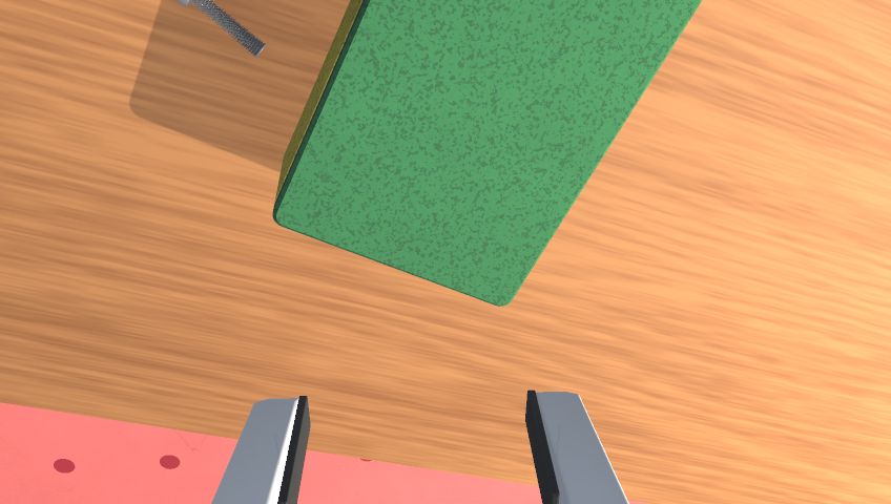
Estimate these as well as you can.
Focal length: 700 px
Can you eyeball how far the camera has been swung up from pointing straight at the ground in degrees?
~30°
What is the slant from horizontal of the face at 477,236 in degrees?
~0°
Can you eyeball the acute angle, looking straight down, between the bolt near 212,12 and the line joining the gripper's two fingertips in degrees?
~44°
